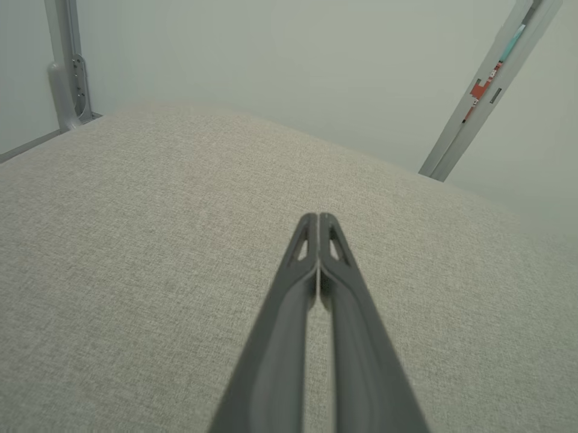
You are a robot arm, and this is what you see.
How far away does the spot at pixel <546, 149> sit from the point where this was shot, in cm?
About 65.0 cm.
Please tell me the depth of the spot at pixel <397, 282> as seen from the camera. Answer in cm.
25.3 cm.
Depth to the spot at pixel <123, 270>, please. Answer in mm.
About 210 mm.
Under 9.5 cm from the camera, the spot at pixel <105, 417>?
No.
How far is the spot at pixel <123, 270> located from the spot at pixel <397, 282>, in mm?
About 213 mm, straight-line.
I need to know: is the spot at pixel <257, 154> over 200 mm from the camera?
Yes.
